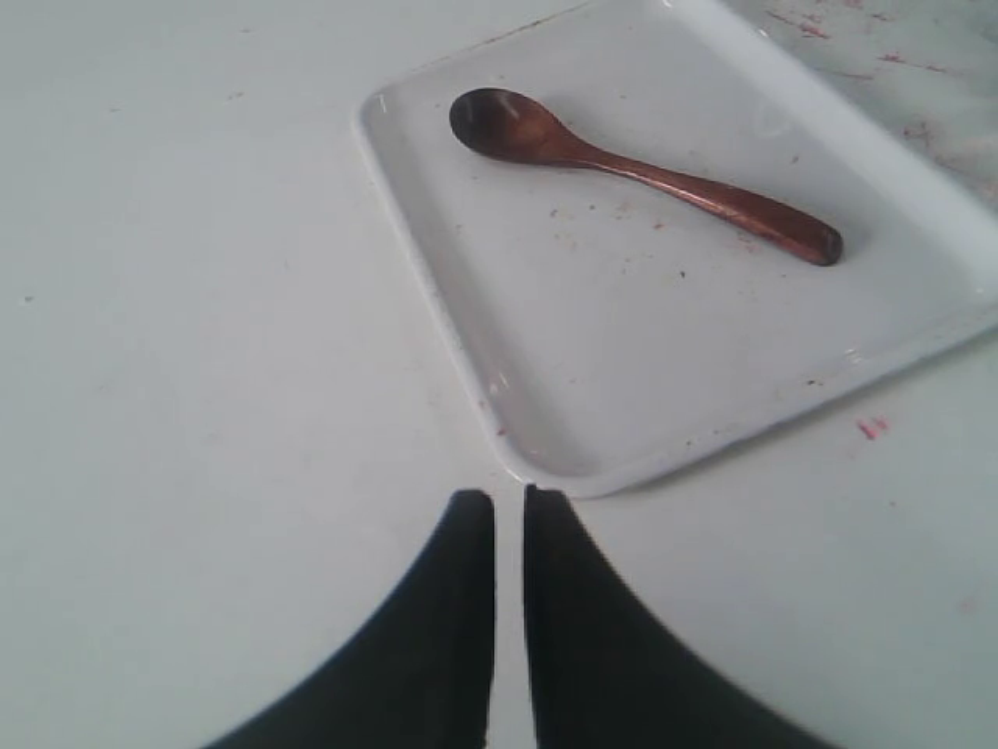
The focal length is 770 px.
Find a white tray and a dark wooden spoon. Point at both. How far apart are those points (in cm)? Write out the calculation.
White tray: at (655, 392), depth ≈ 34.0 cm
Dark wooden spoon: at (640, 173), depth ≈ 41.7 cm
Difference across the image ≈ 11.3 cm
Depth difference = 41.7 - 34.0 = 7.7 cm
Total distance = √(difference across the image² + depth difference²) = √(11.3² + 7.7²) = 13.7 cm
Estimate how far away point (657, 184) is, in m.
0.41
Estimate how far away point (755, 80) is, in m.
0.46
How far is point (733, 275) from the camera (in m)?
0.38
